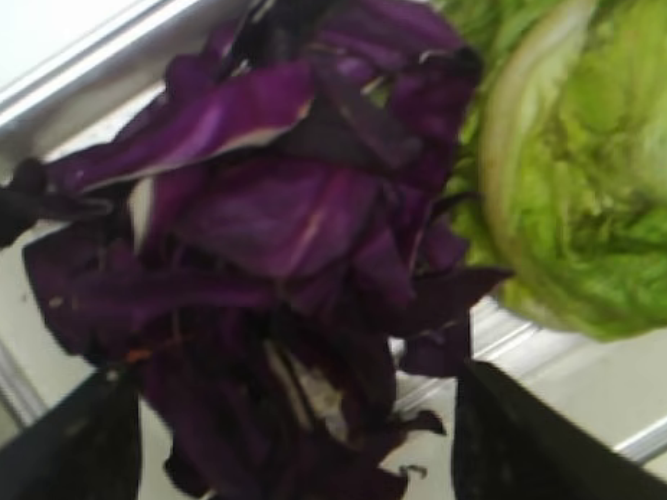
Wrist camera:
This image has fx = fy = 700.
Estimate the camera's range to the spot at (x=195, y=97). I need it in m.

approx. 0.16m

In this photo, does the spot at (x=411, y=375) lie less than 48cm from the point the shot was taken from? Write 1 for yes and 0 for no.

1

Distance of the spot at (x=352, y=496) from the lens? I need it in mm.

approx. 175mm

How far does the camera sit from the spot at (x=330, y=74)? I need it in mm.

approx. 158mm

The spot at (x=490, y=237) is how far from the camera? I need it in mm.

approx. 179mm

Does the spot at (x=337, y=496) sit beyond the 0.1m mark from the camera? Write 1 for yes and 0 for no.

1

